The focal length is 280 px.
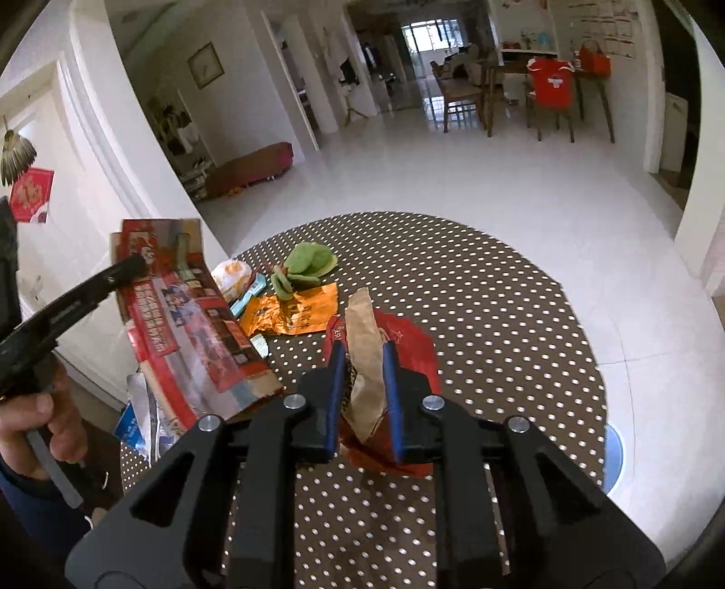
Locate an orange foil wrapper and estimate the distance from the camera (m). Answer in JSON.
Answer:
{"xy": [295, 313], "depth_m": 0.305}

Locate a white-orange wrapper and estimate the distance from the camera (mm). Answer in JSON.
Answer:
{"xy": [231, 274], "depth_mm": 346}

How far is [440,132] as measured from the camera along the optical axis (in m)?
2.705

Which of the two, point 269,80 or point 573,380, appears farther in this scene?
point 269,80

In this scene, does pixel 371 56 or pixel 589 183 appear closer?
pixel 589 183

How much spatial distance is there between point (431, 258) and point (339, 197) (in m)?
1.993

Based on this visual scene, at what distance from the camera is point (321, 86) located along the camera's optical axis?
10.986ft

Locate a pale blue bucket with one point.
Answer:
(614,458)

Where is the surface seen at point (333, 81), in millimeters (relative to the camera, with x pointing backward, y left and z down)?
(-3521, 451, -3103)

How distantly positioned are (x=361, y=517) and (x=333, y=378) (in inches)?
5.66

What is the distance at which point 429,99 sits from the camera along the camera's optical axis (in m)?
3.716

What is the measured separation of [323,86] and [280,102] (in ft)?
3.855

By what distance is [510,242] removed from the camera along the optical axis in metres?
1.323

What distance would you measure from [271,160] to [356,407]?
3275mm

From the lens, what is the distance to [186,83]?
241.6cm

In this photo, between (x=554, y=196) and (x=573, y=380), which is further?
(x=554, y=196)

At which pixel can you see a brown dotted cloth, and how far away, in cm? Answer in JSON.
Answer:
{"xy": [499, 317], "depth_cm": 22.9}

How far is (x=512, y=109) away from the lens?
9.363 feet

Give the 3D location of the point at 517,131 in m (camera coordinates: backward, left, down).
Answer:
(-2.338, -1.648, -1.604)

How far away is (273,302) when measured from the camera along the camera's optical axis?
313 mm

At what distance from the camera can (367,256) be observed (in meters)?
0.343
